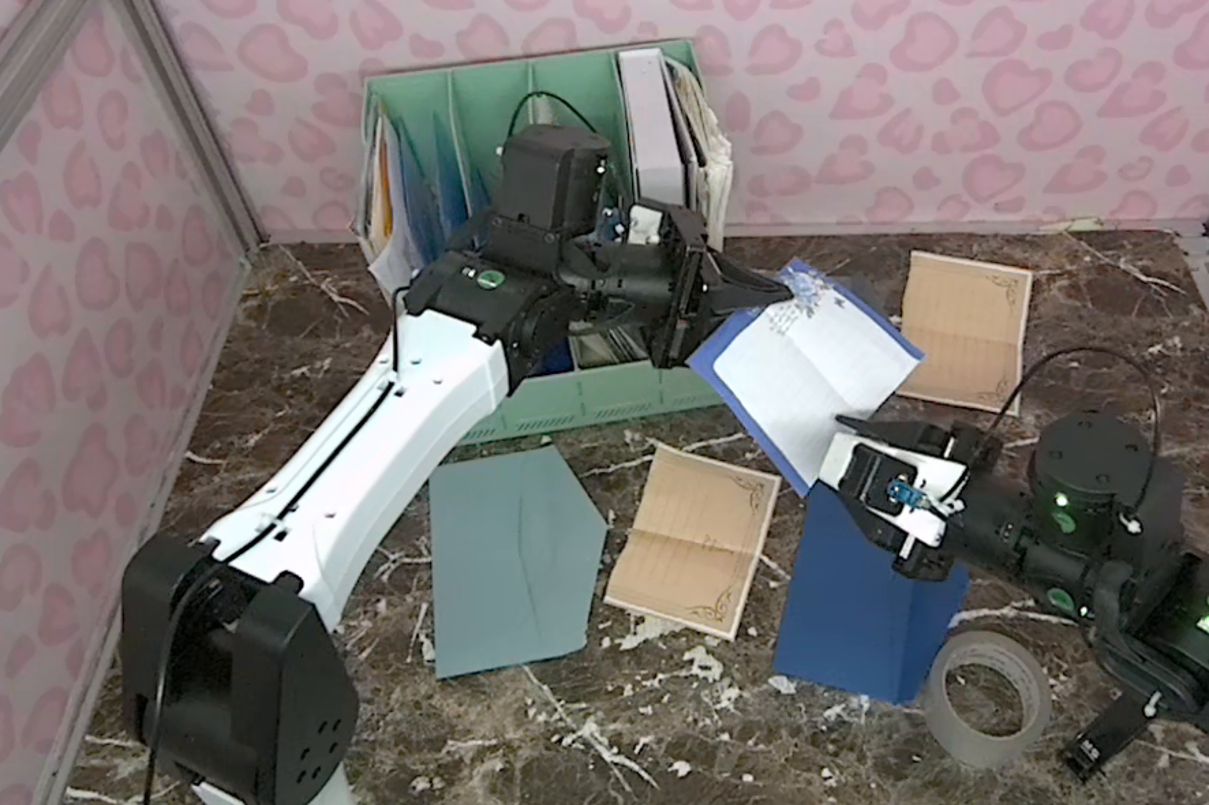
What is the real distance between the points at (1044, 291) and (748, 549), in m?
0.485
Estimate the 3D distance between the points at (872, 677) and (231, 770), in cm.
56.8
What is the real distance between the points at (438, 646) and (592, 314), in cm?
40.9
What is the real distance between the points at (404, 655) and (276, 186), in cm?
60.3
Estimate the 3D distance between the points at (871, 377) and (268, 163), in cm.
79.7
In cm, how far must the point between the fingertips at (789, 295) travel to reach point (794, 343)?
3.8
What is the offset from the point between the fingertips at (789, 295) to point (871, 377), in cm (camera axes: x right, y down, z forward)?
6.0, 6.0, 0.0
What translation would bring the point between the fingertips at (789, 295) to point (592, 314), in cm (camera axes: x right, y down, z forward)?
-13.7, 1.4, -6.5
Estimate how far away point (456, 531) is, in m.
0.979
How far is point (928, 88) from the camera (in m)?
1.126
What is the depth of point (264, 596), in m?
0.456
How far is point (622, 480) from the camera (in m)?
1.024
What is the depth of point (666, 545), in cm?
96.4
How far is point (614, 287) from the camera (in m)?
0.674
